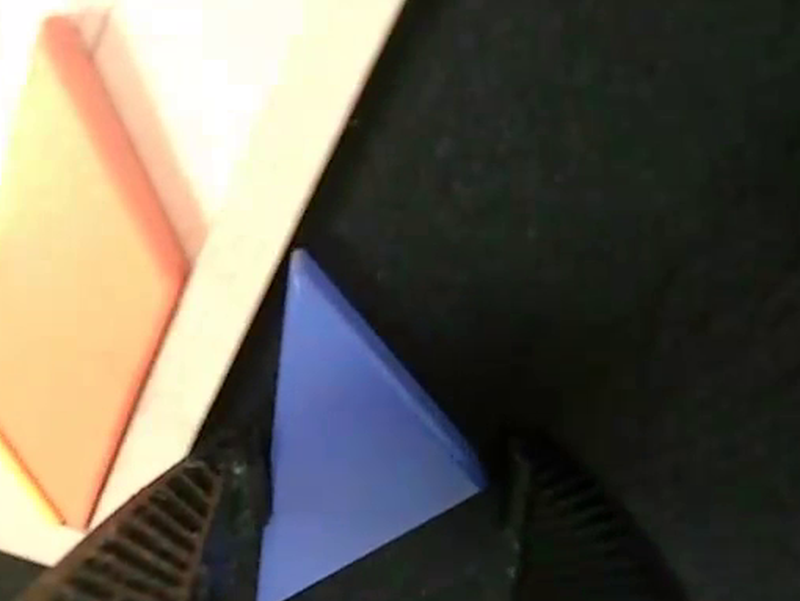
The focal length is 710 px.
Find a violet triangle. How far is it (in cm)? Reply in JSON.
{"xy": [352, 440], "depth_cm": 11.4}
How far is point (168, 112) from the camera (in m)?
0.089
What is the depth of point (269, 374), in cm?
11.5
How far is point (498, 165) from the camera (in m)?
0.092
